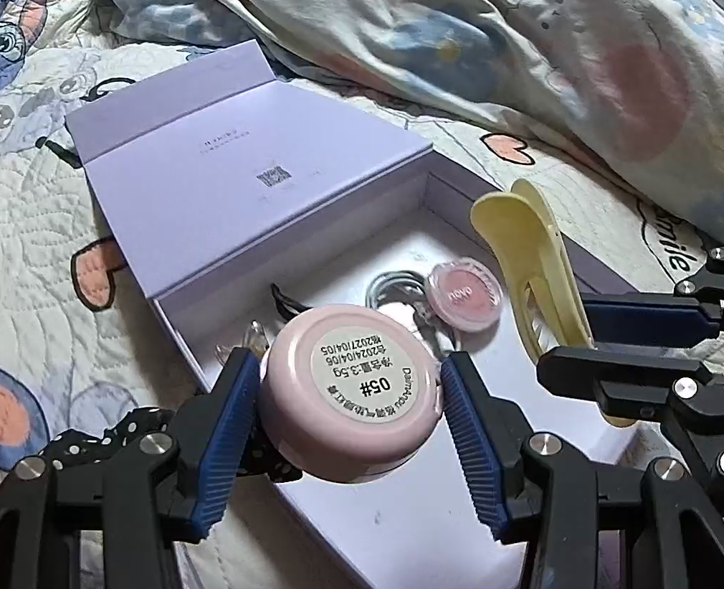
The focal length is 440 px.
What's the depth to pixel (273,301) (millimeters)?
286 mm.

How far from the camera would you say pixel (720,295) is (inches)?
4.7 in.

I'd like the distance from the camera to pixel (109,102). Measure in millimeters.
342 mm.

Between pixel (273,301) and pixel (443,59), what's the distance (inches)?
13.0 in.

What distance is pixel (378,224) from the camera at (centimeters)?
32.0 cm.

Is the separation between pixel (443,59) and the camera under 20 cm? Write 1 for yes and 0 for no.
0

